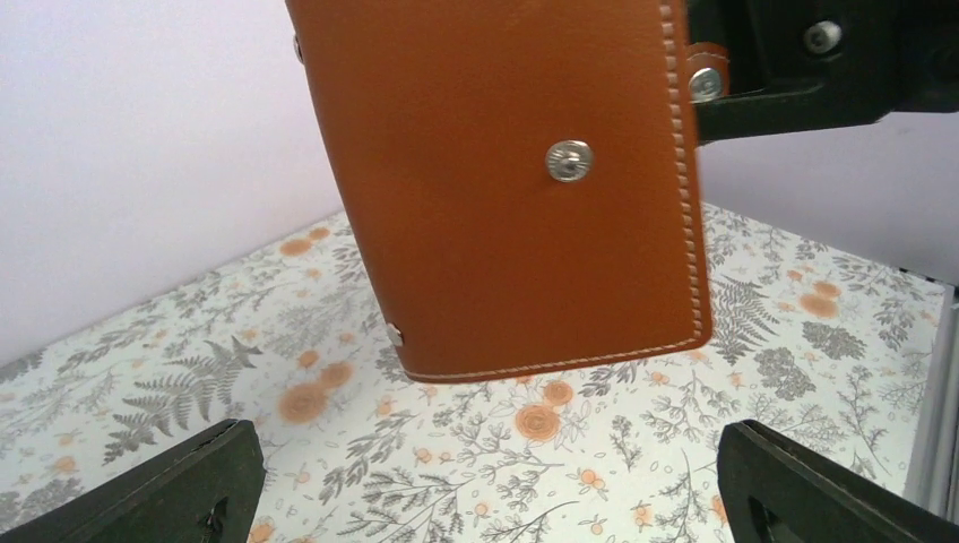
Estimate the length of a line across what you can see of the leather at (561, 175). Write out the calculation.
Physical size: about 7.9 cm
Edges: (341, 194), (696, 164)
Size in the image = sqrt((696 - 341)^2 + (194 - 164)^2) = 356 px
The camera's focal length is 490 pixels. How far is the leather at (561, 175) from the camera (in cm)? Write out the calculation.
Distance = focal length * physical size / size in the image = 490 * 7.9 / 356 = 10.9 cm
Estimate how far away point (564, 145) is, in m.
0.098
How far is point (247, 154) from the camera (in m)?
0.593
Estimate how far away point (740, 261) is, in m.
0.642
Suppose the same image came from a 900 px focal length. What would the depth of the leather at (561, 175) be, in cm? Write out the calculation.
Distance = focal length * physical size / size in the image = 900 * 7.9 / 356 = 20.0 cm
